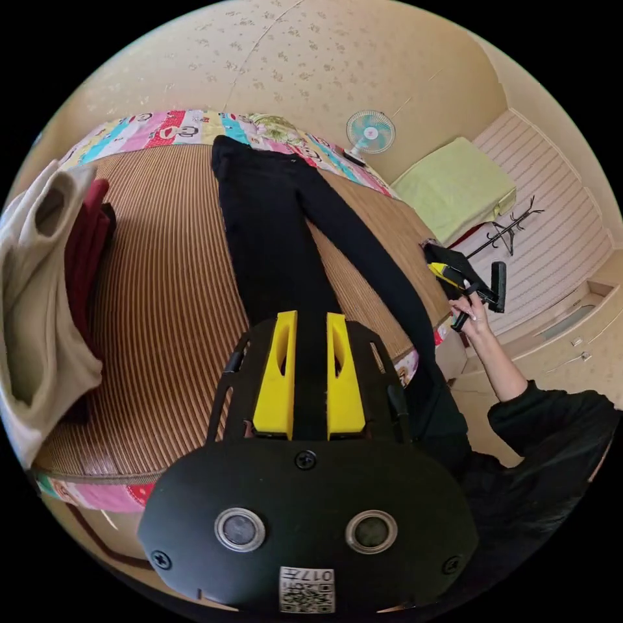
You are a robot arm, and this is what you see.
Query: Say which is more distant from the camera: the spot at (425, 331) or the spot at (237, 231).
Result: spot at (425, 331)
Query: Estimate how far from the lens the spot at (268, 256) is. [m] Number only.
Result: 0.300
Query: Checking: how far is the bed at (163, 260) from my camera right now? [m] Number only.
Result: 0.220
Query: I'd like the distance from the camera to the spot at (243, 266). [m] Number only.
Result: 0.275
